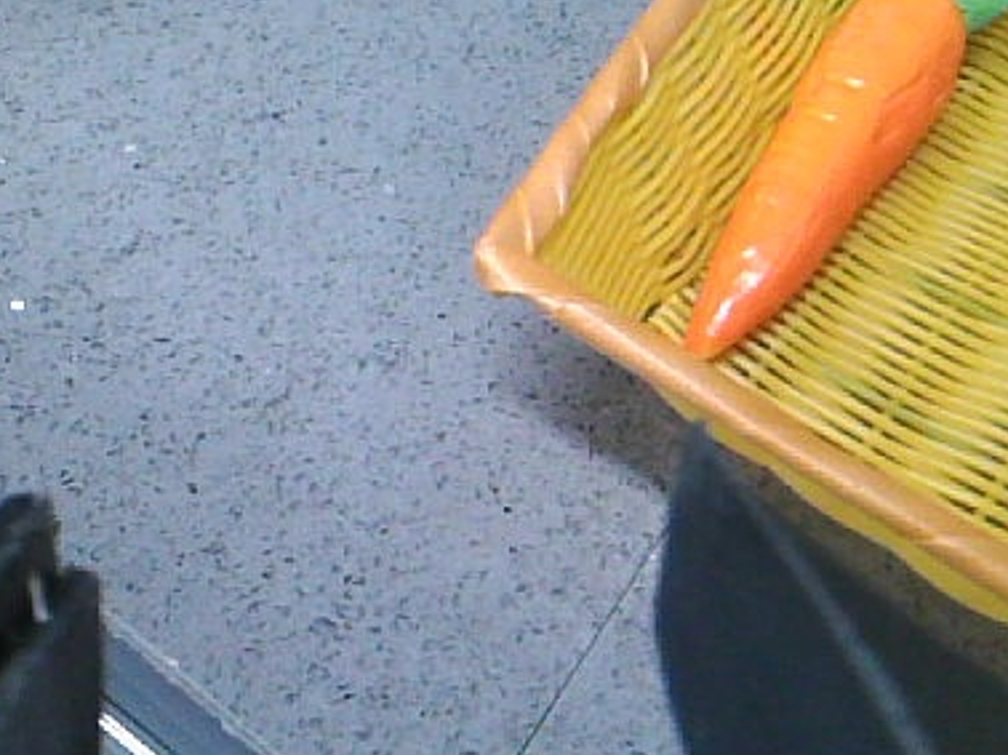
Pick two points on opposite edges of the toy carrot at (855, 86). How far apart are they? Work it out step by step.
Actual size ≈ 3.7 cm
Opposite edges: (814, 59), (926, 132)
Size in pixels = √((926 - 814)² + (132 - 59)²) = 134 px
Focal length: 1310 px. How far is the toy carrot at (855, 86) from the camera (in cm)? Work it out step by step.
Distance from the camera = focal length × actual size / size in pixels = 1310 × 3.7 / 134 = 36.2 cm
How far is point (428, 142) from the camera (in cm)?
40.6
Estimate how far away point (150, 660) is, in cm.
31.1
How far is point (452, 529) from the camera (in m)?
0.33
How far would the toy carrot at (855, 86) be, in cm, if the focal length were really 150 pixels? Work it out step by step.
Distance from the camera = focal length × actual size / size in pixels = 150 × 3.7 / 134 = 4.1 cm
